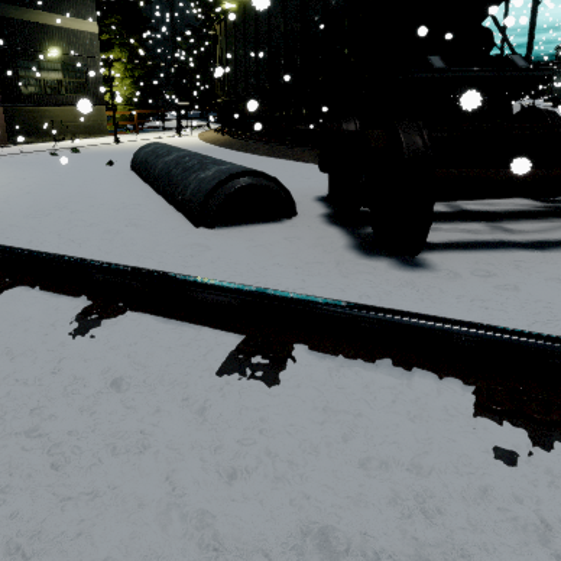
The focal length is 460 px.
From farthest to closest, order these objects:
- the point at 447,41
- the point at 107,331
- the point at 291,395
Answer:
1. the point at 447,41
2. the point at 107,331
3. the point at 291,395

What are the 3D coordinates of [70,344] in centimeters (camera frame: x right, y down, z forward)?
(-88, 26, 187)

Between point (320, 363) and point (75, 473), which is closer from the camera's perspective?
point (75, 473)

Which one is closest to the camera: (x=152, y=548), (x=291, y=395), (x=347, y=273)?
(x=152, y=548)

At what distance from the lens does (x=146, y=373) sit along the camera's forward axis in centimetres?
174

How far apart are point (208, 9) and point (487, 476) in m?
39.4

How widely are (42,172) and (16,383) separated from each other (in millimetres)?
8394

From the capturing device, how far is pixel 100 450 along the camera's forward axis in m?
1.34

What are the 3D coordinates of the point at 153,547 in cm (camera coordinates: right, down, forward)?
(-29, 59, 108)

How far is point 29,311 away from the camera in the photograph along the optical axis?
217cm

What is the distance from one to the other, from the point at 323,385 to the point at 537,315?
1312 mm

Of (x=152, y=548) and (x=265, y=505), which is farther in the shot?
(x=265, y=505)

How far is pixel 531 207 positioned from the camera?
16.3 ft

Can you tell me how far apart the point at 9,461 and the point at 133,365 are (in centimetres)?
57

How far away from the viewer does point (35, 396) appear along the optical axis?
61.7 inches

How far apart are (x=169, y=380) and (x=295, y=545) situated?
72 centimetres

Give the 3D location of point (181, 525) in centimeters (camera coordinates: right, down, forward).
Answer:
(-24, 57, 113)

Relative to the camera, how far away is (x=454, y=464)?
137 centimetres

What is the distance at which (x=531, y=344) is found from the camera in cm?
161

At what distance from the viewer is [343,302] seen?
6.11 ft

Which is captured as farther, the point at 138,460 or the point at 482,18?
the point at 482,18

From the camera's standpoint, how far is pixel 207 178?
4480mm

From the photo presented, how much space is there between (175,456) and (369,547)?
0.54 metres
